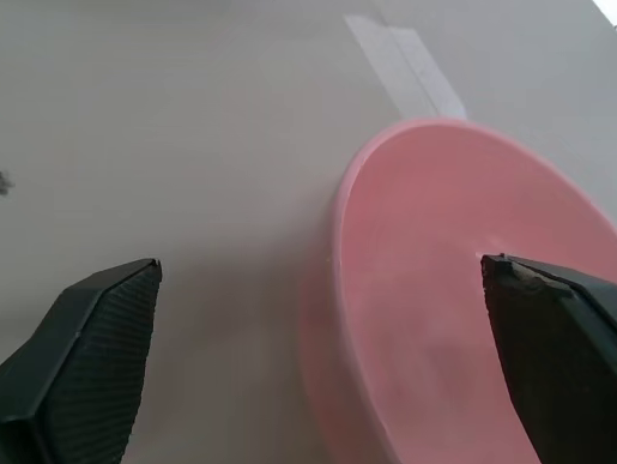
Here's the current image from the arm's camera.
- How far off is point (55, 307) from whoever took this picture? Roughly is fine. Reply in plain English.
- Approximately 7 centimetres.
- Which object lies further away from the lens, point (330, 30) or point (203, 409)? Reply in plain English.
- The farther one is point (330, 30).
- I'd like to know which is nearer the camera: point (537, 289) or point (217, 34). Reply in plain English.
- Going with point (537, 289).
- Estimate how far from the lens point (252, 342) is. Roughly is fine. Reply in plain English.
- Maybe 14 centimetres.
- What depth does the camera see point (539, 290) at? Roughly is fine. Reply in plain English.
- Looks like 8 centimetres.
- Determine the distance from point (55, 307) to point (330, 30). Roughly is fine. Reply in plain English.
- I get 23 centimetres.
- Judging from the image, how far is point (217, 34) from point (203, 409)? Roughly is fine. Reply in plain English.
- About 16 centimetres.
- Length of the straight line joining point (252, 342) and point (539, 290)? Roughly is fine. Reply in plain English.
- About 9 centimetres apart.
